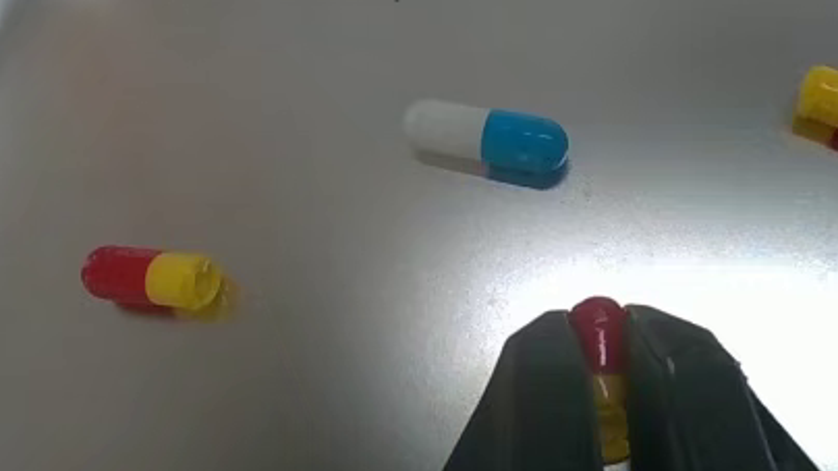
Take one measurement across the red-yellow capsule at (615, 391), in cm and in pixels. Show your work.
Physical size ≈ 2.0 cm
Opposite edges: (593, 297), (628, 446)
Size in the image = √((628 − 593)² + (446 − 297)²) = 153 px
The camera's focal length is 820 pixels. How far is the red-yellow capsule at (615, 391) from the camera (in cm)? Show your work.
Distance = focal length × physical size ÷ size in the image = 820 × 2.0 ÷ 153 = 10.7 cm
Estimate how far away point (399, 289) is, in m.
0.12
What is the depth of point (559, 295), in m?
0.11
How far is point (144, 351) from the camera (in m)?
0.12
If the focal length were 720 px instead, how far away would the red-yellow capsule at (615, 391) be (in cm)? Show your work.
Distance = focal length × physical size ÷ size in the image = 720 × 2.0 ÷ 153 = 9.4 cm
